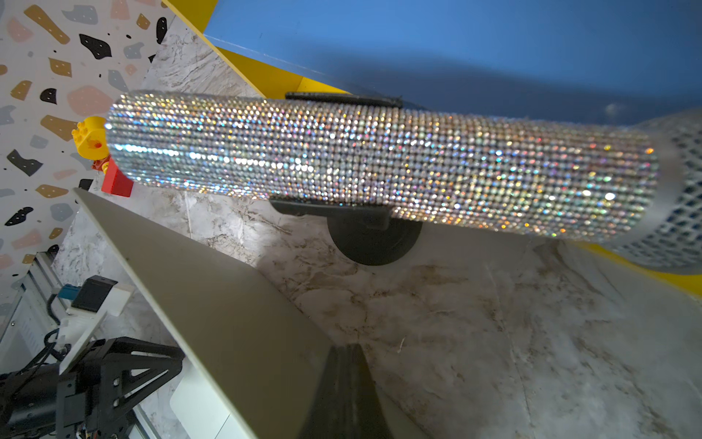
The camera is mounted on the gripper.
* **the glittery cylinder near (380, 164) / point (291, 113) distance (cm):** 4
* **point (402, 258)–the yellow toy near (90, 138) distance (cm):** 52
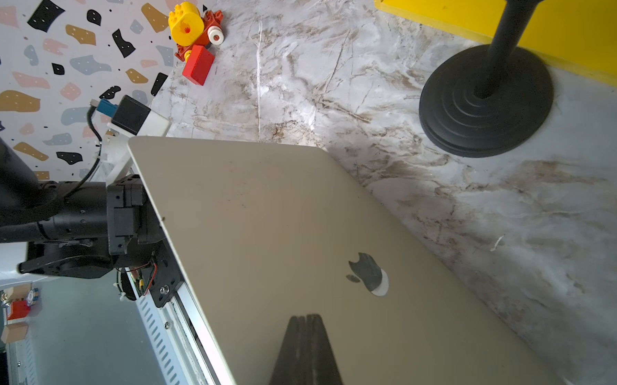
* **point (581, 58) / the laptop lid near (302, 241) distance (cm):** 30
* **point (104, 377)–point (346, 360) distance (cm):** 55
